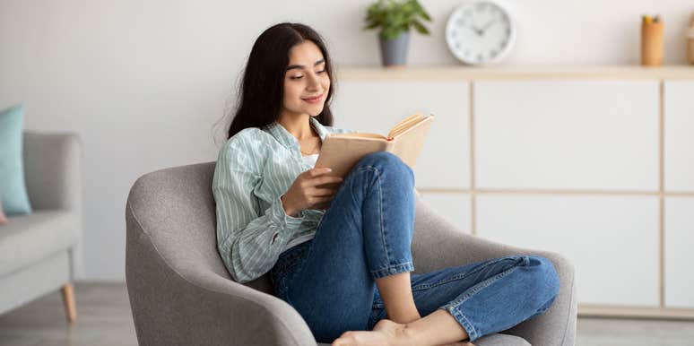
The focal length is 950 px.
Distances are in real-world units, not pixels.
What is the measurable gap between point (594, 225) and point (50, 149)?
2.22 m

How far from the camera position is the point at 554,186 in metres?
3.79

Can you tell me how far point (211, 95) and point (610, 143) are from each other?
1795 mm

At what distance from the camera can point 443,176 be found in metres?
3.89

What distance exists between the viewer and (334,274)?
2121 mm

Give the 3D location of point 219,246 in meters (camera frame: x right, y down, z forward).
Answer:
(-0.32, 0.18, 2.34)

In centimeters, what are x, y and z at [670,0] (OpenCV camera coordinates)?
(134, -72, 393)

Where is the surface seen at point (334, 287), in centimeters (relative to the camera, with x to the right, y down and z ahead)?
(-3, 26, 213)

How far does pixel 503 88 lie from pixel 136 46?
5.71ft

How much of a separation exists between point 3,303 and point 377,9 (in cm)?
192

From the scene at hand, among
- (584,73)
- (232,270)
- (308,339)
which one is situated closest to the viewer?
(308,339)

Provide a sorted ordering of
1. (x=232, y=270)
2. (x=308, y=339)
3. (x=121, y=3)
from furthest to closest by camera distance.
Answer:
(x=121, y=3)
(x=232, y=270)
(x=308, y=339)

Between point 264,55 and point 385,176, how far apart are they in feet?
1.83

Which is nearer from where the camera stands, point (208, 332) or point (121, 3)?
point (208, 332)

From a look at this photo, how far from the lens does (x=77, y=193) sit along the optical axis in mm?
3930

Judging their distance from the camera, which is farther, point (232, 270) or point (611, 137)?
point (611, 137)

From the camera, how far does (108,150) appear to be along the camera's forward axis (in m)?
4.50

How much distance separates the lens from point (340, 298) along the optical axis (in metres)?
2.13

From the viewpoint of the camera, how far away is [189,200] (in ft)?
7.68

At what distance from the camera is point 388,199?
2.09m

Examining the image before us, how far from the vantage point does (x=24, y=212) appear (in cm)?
382

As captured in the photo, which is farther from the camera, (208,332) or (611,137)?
(611,137)

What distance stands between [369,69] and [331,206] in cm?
195
